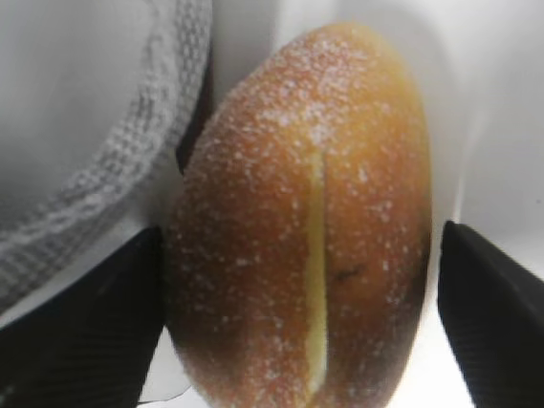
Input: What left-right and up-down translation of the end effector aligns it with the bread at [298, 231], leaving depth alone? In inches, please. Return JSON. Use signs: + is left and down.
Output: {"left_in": 0.1, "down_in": -0.8}
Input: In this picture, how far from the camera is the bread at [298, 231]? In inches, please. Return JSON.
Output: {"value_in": 3.7}
